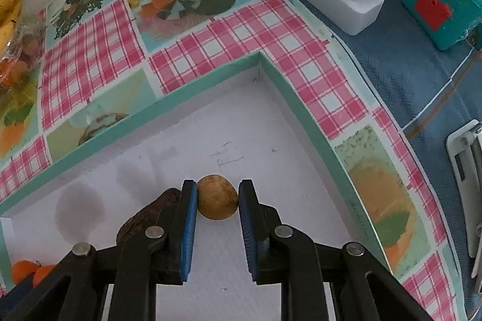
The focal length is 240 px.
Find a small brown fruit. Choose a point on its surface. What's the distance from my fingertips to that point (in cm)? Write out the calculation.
Where the fingertips would meet: at (216, 191), depth ≈ 12.9 cm
Small brown fruit: at (217, 196), depth ≈ 12.0 cm
Forward = object depth − fingertip depth = 12.0 − 12.9 = -0.9 cm
Right of the fingertips ≈ 0.0 cm
Down from the fingertips ≈ 0.0 cm
Total distance = √(forward² + right² + down²) = √((-0.9)² + 0.0² + 0.0²) = 0.9 cm
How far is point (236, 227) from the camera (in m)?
0.134
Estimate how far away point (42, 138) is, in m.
0.180
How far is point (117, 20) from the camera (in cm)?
21.3
